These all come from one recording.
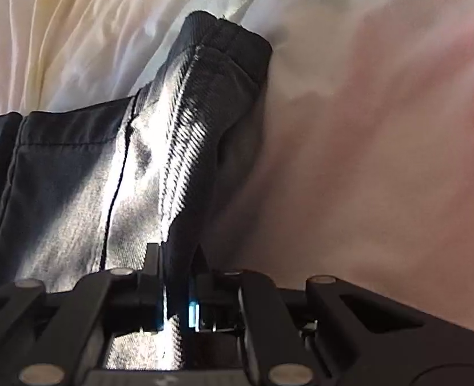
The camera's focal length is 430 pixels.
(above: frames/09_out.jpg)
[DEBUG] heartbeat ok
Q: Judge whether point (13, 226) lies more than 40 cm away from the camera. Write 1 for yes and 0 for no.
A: 0
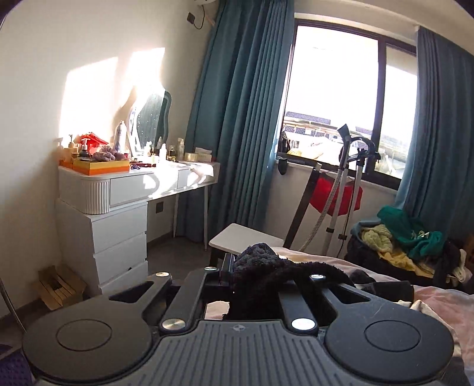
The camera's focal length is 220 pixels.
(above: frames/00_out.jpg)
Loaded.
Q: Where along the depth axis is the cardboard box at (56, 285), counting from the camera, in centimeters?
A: 87.3 cm
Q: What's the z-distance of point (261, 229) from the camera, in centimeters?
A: 194.5 cm
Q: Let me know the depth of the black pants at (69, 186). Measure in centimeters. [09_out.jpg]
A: 24.7 cm
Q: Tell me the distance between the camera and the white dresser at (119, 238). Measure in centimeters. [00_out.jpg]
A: 95.9 cm
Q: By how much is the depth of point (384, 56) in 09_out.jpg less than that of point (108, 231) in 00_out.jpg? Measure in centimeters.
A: 73.9 cm
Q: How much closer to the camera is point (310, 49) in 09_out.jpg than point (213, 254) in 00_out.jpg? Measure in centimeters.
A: 109.1 cm
